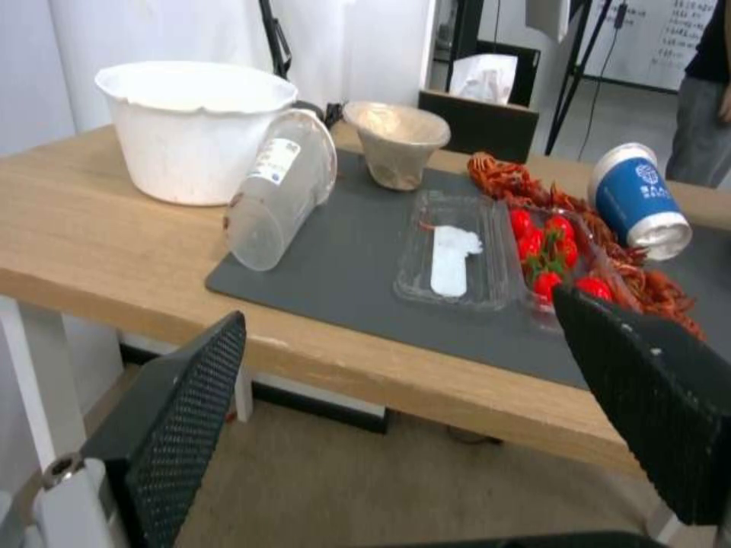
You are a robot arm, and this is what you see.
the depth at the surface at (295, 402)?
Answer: About 1234 millimeters.
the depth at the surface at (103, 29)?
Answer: About 921 millimeters.
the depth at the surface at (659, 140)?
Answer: About 2688 millimeters.
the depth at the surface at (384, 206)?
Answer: About 493 millimeters.
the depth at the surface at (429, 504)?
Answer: About 1058 millimeters.
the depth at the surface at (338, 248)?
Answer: About 399 millimeters.
